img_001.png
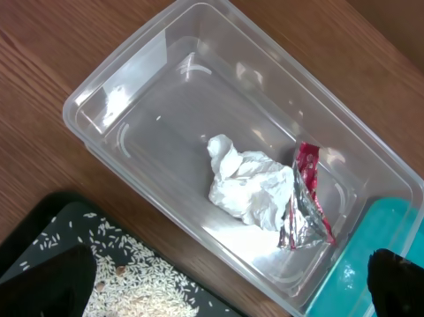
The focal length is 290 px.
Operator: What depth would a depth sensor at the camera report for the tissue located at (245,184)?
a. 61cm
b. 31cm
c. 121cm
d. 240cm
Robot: b
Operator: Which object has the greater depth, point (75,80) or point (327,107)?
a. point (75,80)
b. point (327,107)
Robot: a
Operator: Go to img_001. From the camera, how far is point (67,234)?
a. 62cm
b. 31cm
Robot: b
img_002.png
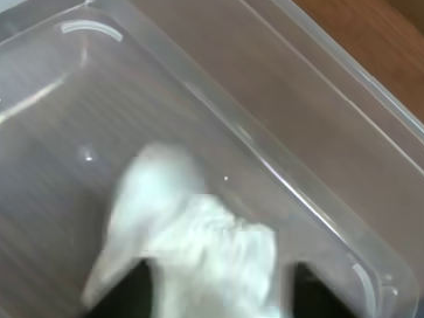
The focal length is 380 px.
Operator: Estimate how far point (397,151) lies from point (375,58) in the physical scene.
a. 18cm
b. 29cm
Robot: a
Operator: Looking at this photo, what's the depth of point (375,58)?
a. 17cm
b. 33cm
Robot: b
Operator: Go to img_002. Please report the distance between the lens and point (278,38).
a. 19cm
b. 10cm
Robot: a
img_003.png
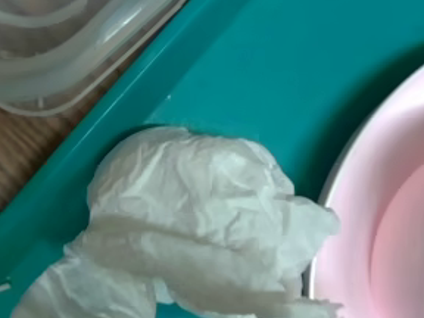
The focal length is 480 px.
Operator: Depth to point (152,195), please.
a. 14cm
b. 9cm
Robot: a
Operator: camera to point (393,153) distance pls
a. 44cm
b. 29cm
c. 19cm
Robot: c
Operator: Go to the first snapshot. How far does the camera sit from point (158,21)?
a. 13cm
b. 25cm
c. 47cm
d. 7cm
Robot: b
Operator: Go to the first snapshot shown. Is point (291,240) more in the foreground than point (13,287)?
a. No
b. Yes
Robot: a
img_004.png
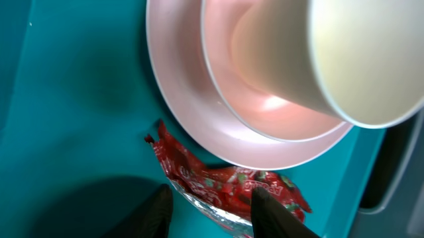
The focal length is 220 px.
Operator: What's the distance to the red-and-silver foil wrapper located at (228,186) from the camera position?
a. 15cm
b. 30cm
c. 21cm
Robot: a
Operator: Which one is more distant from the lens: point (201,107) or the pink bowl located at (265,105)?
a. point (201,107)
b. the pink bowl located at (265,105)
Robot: b
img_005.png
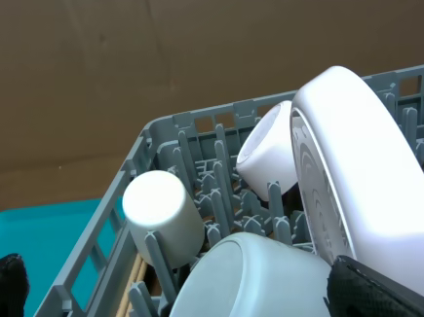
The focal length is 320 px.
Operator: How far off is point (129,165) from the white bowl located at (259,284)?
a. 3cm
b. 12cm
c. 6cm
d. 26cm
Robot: d
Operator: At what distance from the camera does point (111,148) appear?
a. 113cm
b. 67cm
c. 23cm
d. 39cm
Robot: b
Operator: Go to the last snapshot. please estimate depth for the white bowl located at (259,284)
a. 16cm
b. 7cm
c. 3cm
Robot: a
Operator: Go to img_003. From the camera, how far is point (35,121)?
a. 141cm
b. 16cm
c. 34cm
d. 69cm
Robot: b
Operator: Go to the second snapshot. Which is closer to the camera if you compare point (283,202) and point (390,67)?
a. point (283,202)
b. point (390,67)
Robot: a
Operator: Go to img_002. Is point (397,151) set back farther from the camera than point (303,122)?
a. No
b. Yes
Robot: a
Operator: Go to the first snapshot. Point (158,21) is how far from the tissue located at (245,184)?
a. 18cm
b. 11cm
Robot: a
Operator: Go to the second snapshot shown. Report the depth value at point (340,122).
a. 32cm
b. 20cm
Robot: b
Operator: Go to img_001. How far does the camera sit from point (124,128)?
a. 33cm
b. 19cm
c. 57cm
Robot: a
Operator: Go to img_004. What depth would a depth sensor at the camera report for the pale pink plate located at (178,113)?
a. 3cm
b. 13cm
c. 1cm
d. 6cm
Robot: b
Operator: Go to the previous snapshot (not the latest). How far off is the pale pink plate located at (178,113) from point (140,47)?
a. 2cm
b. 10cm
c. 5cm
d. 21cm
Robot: c
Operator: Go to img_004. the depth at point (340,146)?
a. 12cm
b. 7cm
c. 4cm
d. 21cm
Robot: d
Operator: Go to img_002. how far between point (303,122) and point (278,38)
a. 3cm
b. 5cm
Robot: b
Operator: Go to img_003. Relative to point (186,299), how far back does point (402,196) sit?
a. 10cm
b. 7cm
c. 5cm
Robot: c
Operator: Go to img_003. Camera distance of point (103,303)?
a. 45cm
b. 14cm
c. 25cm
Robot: b
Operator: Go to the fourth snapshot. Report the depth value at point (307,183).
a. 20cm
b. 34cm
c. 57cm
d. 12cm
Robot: a
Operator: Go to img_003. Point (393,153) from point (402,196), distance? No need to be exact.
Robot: 2cm
